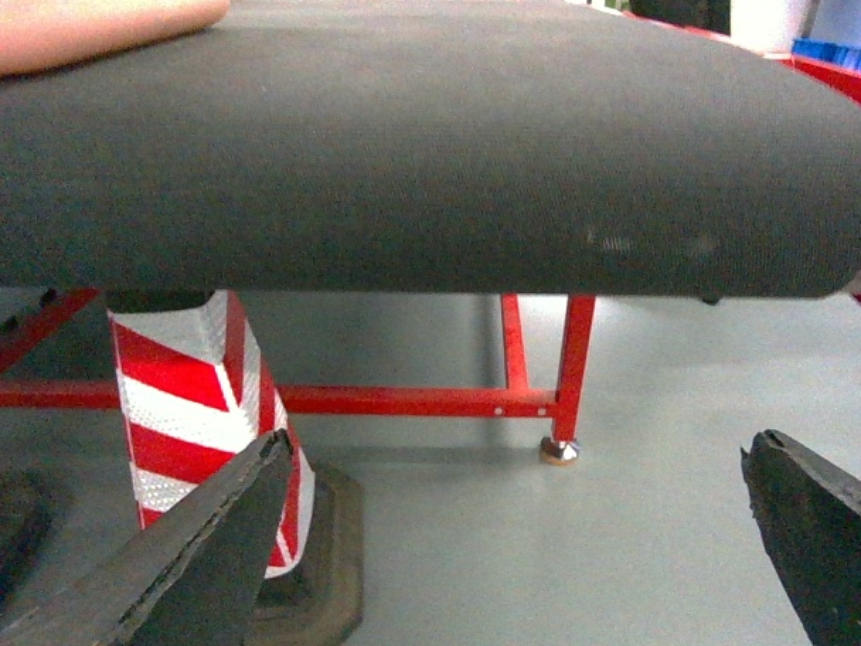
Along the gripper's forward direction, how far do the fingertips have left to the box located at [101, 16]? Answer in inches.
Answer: About 9.9 inches along the axis.
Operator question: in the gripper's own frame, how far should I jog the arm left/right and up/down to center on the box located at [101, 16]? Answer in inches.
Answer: Go 7.8 inches left and 2.4 inches up.
